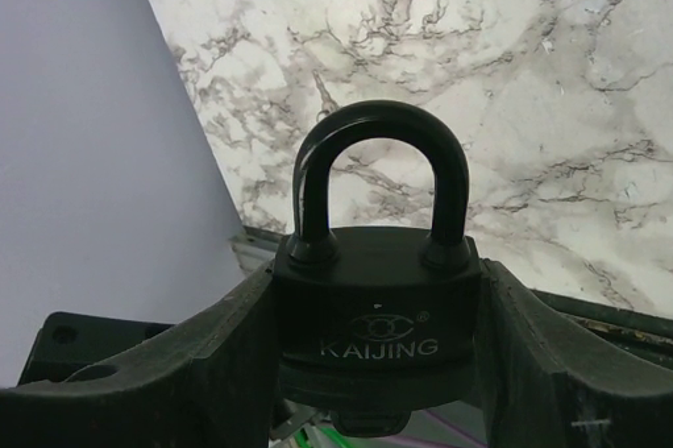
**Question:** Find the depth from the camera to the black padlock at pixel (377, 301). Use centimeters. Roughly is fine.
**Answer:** Depth: 13 cm.

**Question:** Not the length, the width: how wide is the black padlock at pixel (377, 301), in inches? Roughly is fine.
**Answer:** About 2 in.

